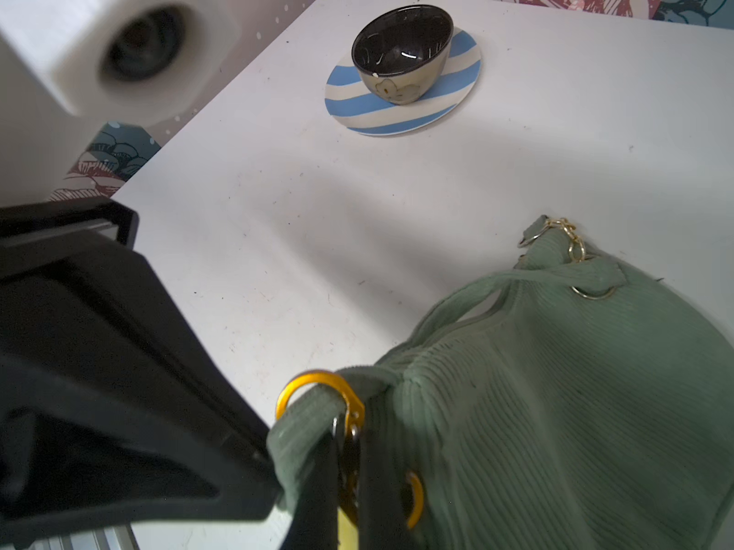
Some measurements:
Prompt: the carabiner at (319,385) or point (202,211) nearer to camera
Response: The carabiner at (319,385).

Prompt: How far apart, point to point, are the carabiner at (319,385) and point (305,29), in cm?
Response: 62.9 cm.

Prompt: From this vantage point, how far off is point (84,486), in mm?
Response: 79 mm.

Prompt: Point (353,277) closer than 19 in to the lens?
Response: Yes.

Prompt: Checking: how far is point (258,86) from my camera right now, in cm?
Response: 49.5 cm.

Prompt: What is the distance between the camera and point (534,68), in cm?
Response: 37.4 cm.

